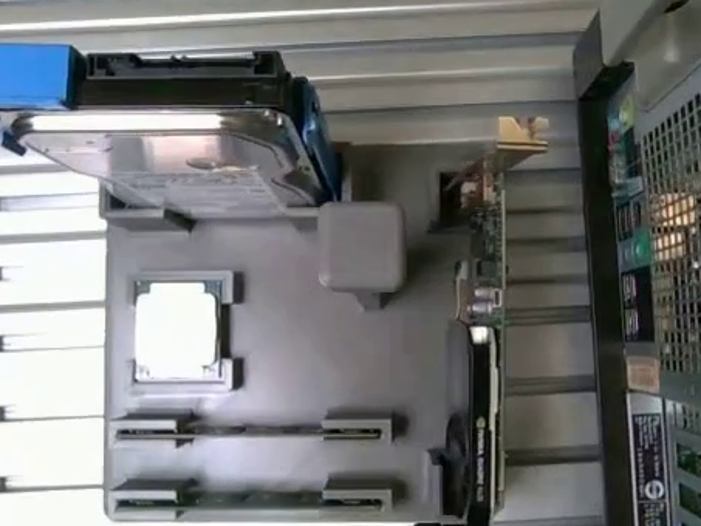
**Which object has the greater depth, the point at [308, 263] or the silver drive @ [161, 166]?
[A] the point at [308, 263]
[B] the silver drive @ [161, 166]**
A

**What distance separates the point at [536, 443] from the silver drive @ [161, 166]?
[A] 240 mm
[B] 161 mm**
A

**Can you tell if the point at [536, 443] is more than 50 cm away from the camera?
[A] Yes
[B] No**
B

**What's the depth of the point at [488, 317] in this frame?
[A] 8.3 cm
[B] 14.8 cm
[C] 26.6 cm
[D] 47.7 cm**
C

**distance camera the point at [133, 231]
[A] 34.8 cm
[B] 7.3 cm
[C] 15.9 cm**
A

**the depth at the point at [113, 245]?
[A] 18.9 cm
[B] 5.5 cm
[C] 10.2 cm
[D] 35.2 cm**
D

